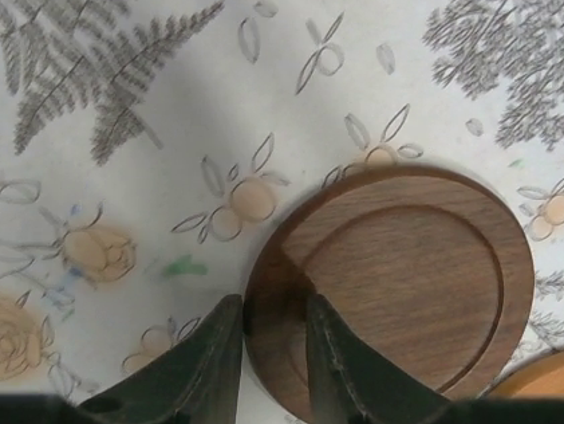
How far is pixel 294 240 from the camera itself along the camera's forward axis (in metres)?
0.145

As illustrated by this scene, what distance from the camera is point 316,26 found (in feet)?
0.434

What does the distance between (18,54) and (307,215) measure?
0.081 metres

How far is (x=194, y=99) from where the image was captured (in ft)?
0.436

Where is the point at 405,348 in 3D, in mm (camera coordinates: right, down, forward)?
(38, 42, 162)

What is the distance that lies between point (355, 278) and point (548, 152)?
0.068 meters

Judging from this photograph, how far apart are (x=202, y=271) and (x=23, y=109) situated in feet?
0.202

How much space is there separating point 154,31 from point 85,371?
97 millimetres

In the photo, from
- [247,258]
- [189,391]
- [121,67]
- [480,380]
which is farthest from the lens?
[480,380]

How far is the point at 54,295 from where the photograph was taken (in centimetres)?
14.3

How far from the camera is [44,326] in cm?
14.6

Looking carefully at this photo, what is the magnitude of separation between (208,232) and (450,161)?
7.1cm

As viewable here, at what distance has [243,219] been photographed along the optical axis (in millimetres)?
145

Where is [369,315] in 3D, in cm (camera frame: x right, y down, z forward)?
(2.6, 3.1, 15.7)

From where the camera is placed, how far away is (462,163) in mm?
151

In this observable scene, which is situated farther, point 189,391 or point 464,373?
point 464,373

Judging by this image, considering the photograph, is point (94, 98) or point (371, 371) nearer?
point (371, 371)

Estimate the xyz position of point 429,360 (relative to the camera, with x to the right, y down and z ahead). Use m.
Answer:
(0.047, 0.047, 0.165)

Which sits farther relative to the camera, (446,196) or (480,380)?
(480,380)

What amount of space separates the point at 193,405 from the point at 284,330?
8.3 centimetres

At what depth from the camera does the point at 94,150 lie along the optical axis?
0.436 feet

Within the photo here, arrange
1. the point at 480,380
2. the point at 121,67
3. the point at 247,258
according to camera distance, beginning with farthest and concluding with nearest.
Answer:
the point at 480,380 → the point at 247,258 → the point at 121,67

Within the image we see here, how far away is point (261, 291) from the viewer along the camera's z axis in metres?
0.148
